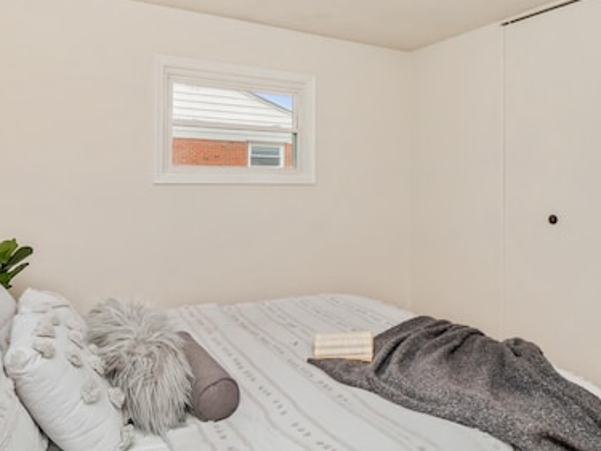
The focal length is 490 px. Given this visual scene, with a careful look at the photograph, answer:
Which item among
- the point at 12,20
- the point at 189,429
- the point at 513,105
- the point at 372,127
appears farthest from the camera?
the point at 372,127

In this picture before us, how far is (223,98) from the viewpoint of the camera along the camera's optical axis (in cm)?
350

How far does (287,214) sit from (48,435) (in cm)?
255

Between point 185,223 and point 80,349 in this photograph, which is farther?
point 185,223

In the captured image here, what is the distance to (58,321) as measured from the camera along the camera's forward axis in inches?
57.3

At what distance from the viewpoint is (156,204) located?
10.6 feet

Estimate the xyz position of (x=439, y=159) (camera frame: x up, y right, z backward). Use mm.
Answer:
(537, 1133, -3904)

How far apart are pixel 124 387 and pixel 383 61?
132 inches

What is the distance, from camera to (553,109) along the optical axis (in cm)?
300

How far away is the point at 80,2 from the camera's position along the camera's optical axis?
291 cm

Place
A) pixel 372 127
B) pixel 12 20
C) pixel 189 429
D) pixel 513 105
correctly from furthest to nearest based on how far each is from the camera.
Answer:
1. pixel 372 127
2. pixel 513 105
3. pixel 12 20
4. pixel 189 429

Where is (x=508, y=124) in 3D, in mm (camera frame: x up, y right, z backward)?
(704, 1451, -3309)

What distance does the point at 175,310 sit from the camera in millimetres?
2730

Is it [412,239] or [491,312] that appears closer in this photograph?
[491,312]

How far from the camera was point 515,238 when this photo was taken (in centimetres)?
332

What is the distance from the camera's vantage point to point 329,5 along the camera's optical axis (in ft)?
10.1

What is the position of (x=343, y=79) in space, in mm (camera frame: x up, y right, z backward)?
(1168, 352, -3831)

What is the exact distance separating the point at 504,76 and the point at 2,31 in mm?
3140

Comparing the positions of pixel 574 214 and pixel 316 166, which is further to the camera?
pixel 316 166

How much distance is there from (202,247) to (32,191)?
1062 mm

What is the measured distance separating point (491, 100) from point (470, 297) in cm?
146

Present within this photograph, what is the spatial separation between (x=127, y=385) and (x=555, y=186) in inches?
107

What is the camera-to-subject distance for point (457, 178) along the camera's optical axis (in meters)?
3.75
